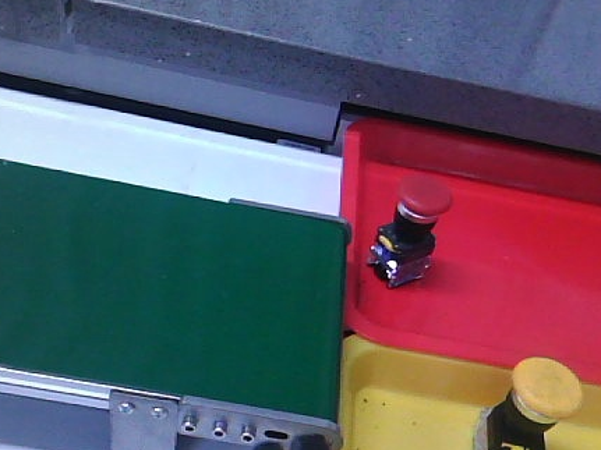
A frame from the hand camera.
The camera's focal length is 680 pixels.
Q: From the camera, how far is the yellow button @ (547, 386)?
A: 360 millimeters
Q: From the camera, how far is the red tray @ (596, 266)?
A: 553 millimeters
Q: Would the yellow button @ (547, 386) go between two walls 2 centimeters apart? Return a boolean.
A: false
